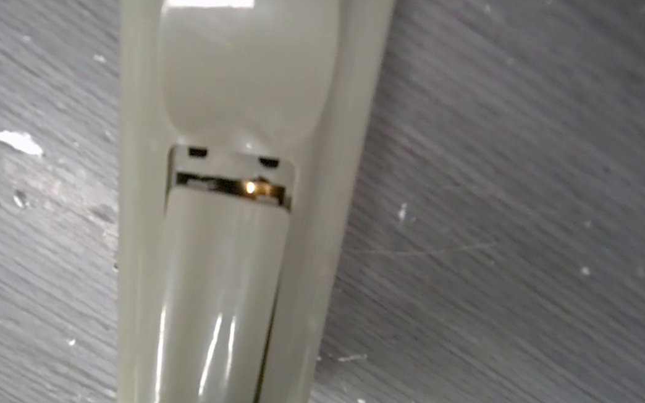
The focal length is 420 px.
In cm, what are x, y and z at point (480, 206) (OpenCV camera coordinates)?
(3.5, 0.2, 10.7)

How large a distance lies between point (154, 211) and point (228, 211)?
16 mm

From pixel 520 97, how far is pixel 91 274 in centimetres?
10.8

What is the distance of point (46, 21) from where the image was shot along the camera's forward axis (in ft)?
0.29

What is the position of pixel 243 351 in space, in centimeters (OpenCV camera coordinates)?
(-1.6, 2.8, 8.0)

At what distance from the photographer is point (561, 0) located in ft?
0.32

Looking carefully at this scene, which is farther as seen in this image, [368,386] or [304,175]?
[368,386]

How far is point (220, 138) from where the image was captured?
0.252 ft

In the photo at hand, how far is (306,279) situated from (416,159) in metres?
0.04

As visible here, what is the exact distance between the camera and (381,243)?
10.7cm

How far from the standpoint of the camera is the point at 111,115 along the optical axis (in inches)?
3.67

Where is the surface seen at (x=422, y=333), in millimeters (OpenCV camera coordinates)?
(25, 33, 114)

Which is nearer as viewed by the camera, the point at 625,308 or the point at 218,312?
the point at 218,312

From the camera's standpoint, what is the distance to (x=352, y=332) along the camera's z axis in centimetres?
11.2

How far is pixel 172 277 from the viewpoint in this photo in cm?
7.6

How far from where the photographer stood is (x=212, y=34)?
7.2cm

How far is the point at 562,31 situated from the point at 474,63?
1.6 centimetres

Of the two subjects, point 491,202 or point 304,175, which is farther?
point 491,202

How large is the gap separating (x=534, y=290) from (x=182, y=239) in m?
0.09

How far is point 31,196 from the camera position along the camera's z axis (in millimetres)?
95

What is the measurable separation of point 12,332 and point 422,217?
117 mm
